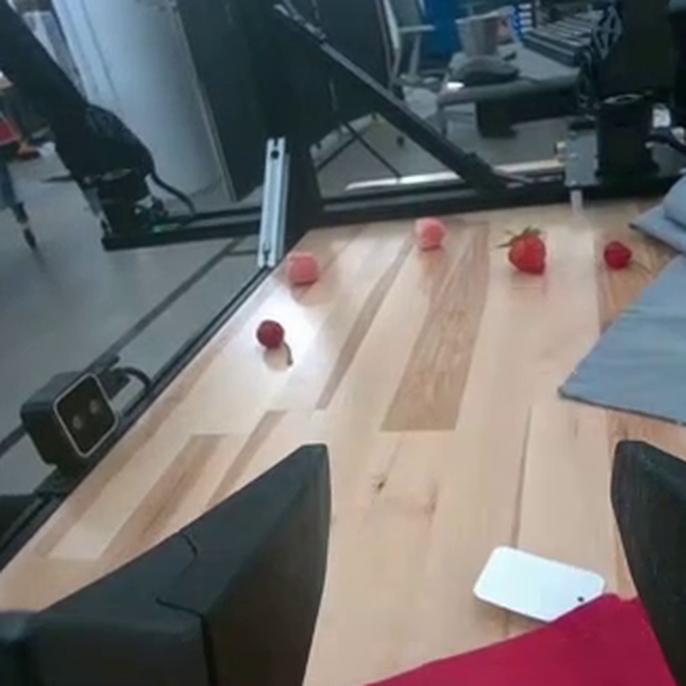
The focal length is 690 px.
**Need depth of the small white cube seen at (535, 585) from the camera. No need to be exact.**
29 centimetres

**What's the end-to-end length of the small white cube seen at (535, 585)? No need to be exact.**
5 centimetres

